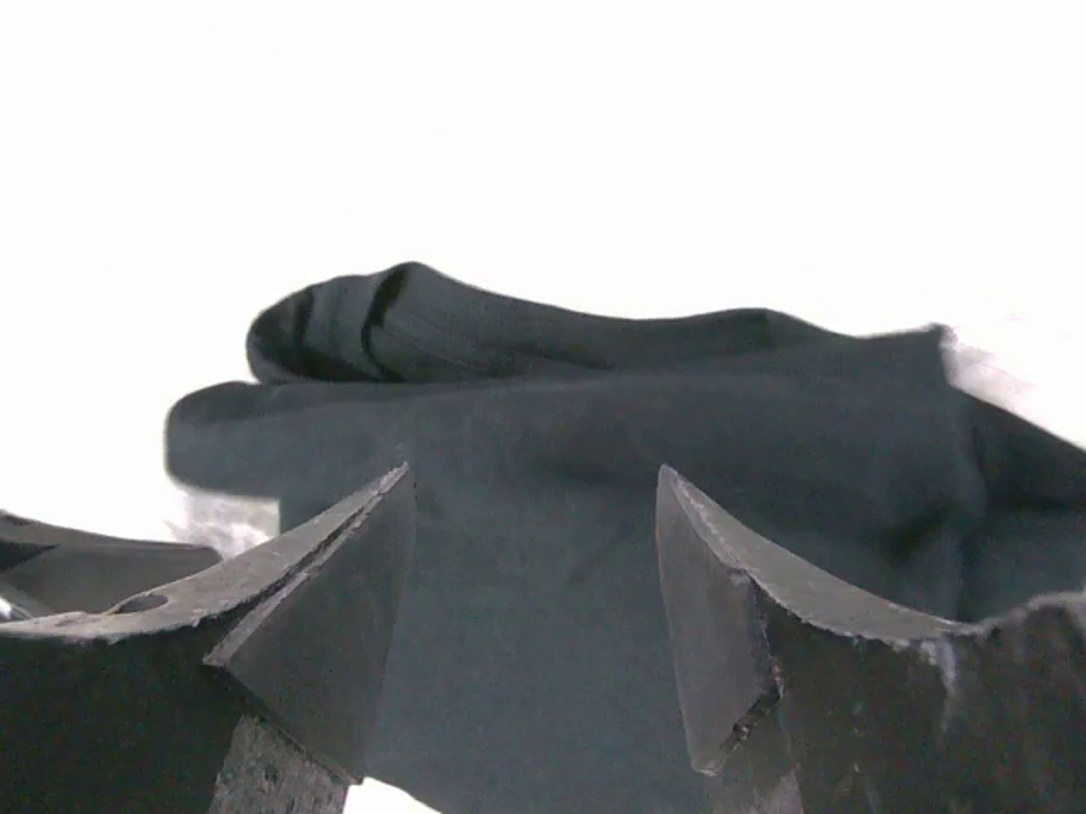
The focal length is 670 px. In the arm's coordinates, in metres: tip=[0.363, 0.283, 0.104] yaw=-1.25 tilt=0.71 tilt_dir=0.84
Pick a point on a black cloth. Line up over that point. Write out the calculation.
Black cloth: pixel (537, 416)
Where the gripper would land: (615, 417)
Offset right in the image ≈ -0.025 m
Offset up in the image ≈ -0.001 m
Image right, in the arm's axes = (cos(yaw), sin(yaw)) = (cos(-1.25), sin(-1.25)) = (0.315, -0.949)
Image up, in the arm's axes = (-sin(yaw), cos(yaw)) = (0.949, 0.315)
Move = offset right × image right + offset up × image up = -0.025 × (0.315, -0.949) + (-0.001) × (0.949, 0.315) = (-0.009, 0.023) m
New position = tip + move = (0.363, 0.283) + (-0.009, 0.023) = (0.354, 0.306) m
Distance to move = √((-0.009)² + 0.023²) = 0.025 m
Lined up before moving (within 0.02 m)? 0.025 ≥ 0.02, so no
